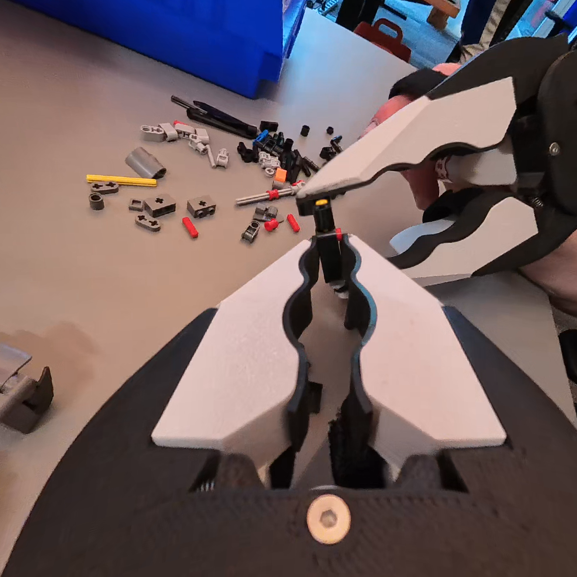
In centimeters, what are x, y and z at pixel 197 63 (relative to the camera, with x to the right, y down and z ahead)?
(-8.0, -20.4, 32.1)

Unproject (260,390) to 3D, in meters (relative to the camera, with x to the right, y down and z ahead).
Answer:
(-0.005, 0.020, 0.074)

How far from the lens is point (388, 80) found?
1.526 ft

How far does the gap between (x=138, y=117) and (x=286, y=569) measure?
0.312 m

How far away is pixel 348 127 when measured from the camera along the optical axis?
1.211ft

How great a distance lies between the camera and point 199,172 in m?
0.271

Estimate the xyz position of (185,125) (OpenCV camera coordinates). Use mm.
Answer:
(-78, -129, 282)

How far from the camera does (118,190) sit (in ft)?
0.789

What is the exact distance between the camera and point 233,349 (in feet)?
0.277

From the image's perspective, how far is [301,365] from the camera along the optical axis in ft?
0.259

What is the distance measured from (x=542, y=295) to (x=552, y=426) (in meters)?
0.320

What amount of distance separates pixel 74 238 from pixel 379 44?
7.315 ft

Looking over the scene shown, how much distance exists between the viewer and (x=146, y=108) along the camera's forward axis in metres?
0.291

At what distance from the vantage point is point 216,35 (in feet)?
0.965

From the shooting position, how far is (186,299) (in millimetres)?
215

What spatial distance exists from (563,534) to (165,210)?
0.242 meters

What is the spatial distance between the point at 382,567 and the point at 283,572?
1.3 cm
